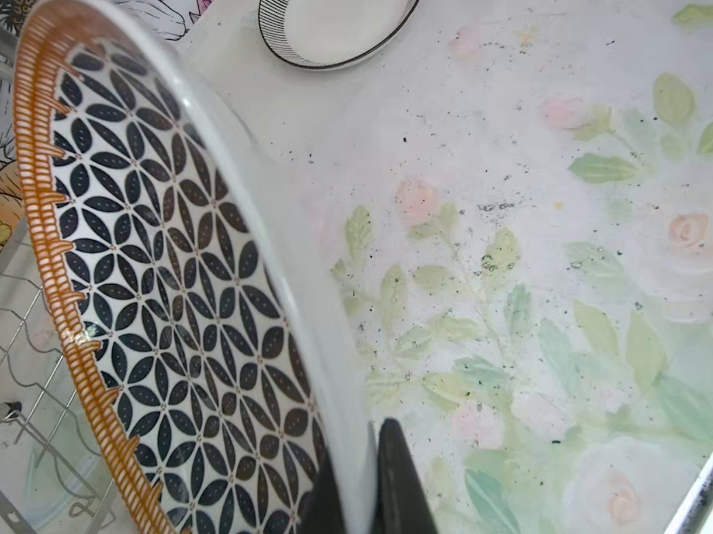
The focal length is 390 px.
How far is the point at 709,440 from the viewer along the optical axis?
28.3 centimetres

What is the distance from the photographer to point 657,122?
32.8 cm

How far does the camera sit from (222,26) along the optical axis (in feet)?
1.711

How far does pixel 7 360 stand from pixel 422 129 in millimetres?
552

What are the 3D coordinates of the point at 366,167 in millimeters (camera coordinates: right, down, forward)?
(11, -100, 408)

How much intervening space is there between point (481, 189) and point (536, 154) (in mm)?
58

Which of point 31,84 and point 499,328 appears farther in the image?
point 499,328

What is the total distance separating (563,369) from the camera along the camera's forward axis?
31.7 cm

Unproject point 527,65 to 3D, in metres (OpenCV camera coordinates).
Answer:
(0.172, -0.191, 0.375)

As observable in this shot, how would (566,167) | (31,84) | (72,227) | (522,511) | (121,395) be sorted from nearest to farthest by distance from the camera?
(31,84)
(72,227)
(121,395)
(522,511)
(566,167)

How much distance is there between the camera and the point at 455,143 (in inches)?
15.06

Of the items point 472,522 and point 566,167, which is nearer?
point 472,522

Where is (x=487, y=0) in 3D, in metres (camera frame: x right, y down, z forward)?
(0.144, -0.275, 0.404)

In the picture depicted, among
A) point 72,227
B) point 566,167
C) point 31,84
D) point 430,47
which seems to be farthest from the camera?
point 430,47

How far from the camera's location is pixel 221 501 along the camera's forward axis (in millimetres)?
170

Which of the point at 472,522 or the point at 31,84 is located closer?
the point at 31,84

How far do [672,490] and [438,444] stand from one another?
0.528 feet

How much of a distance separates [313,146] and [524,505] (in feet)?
1.184

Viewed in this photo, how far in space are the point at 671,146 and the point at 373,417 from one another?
33.5cm

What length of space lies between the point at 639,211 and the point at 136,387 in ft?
1.232

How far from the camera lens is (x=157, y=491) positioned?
19.0 centimetres

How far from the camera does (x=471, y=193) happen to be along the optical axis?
36.7cm

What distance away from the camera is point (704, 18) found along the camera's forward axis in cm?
33.2
